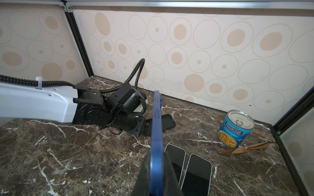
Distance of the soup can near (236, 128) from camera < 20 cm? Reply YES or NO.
NO.
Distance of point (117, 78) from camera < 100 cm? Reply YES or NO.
YES.
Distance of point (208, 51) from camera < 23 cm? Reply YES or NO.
NO.
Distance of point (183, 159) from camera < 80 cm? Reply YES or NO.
YES.
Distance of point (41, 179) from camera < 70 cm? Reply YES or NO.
YES.
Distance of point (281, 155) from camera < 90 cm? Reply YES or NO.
YES.
